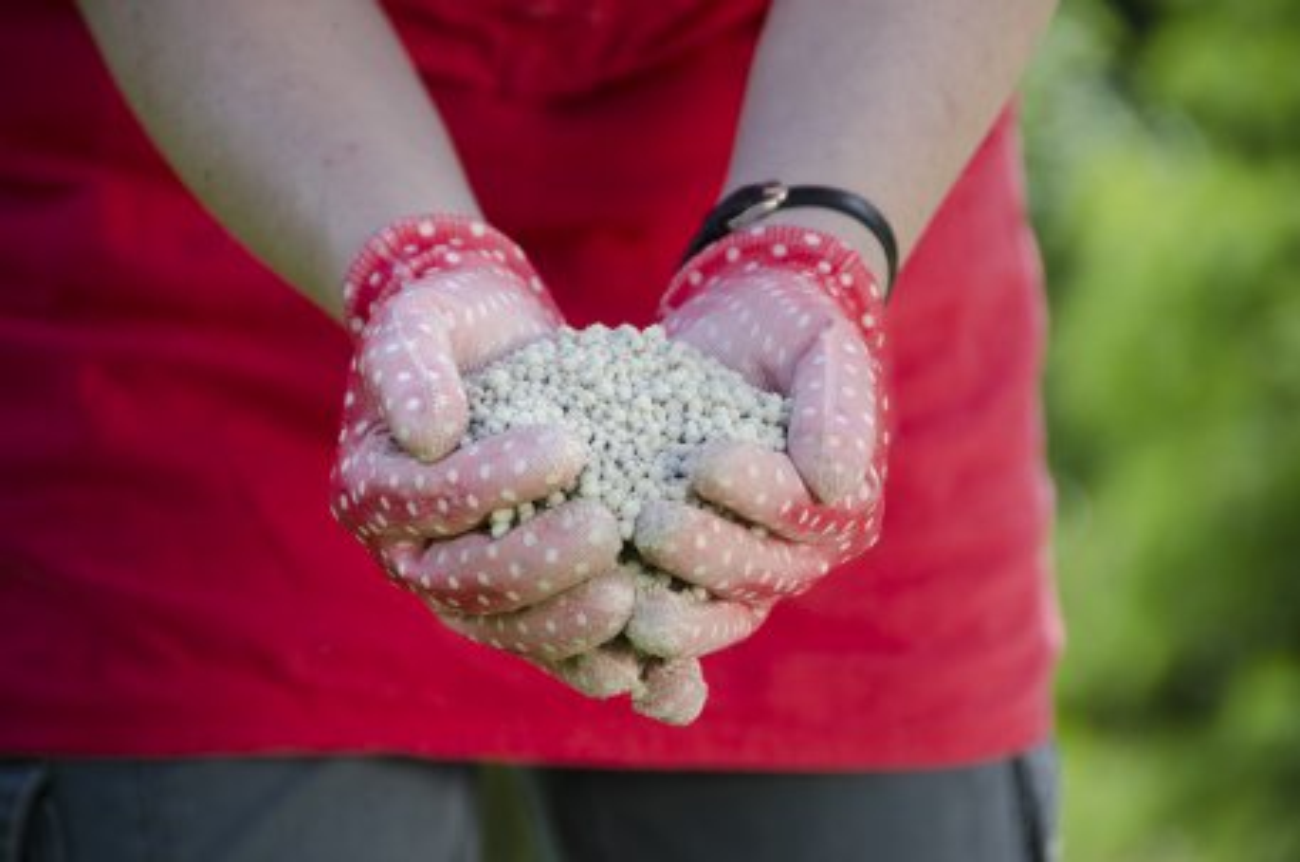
How far is the glove cuff near (x=792, y=260) away from the white dotted glove near (x=442, y=485)? Round it. -> approximately 0.2m
What depth does the camera see the white dotted glove near (x=442, y=485) at? Round it. -> approximately 1.2m
Is the white dotted glove near (x=442, y=485)'s width bigger than 0.15m? -> no
